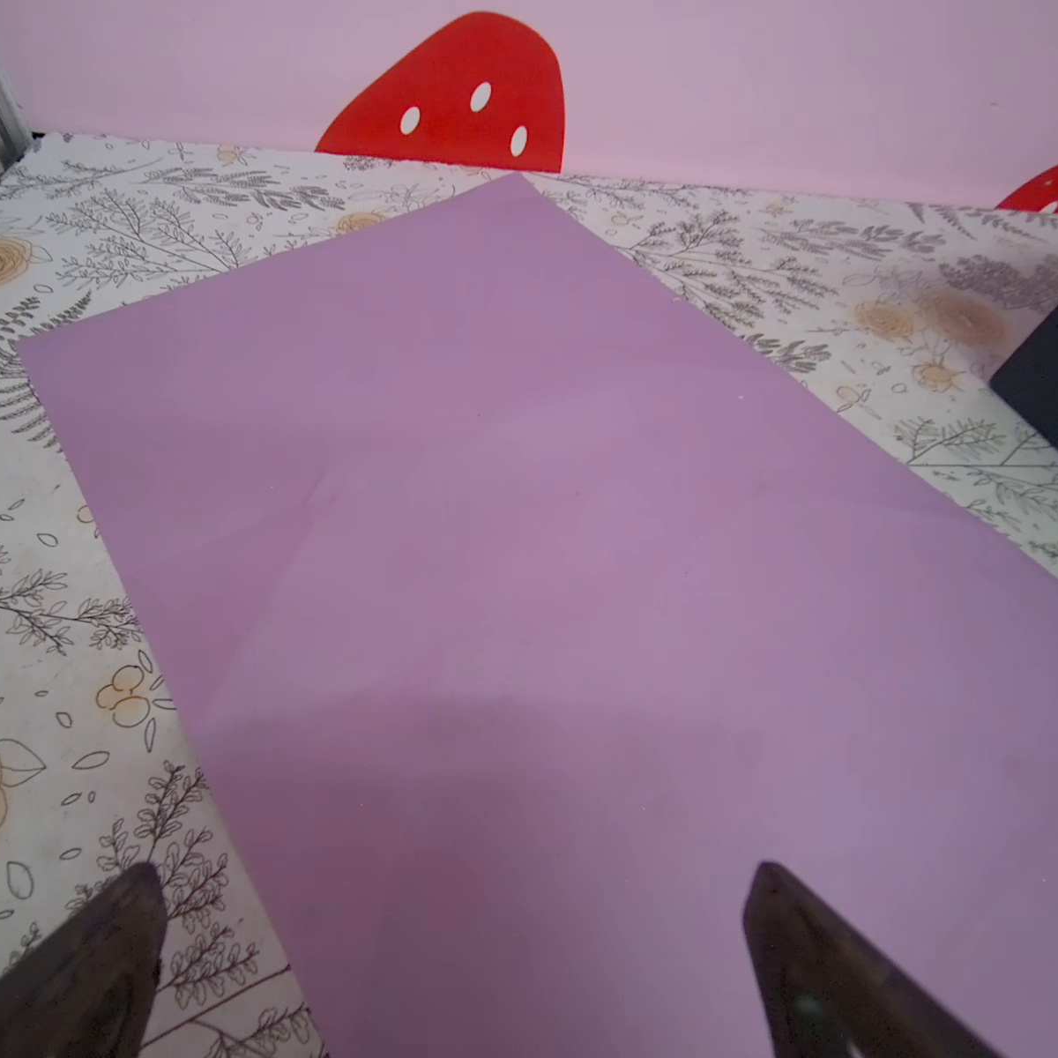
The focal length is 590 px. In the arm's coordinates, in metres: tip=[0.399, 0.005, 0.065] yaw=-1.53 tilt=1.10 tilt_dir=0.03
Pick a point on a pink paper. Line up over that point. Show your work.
Pink paper: pixel (581, 637)
Spot straight below the gripper: (448, 940)
Error right in the image ≈ 0.042 m
Error up in the image ≈ 0.075 m
Image right, in the arm's axes = (cos(yaw), sin(yaw)) = (cos(-1.53), sin(-1.53)) = (0.041, -0.999)
Image up, in the arm's axes = (-sin(yaw), cos(yaw)) = (0.999, 0.041)
Move = error right × image right + error up × image up = 0.042 × (0.041, -0.999) + 0.075 × (0.999, 0.041) = (0.077, -0.039) m
Goal = tip + move = (0.399, 0.005) + (0.077, -0.039) = (0.476, -0.034) m
Length of the move = √(0.077² + (-0.039)²) = 0.086 m
Lined up before moving (within 0.02 m)? 0.086 ≥ 0.02, so no
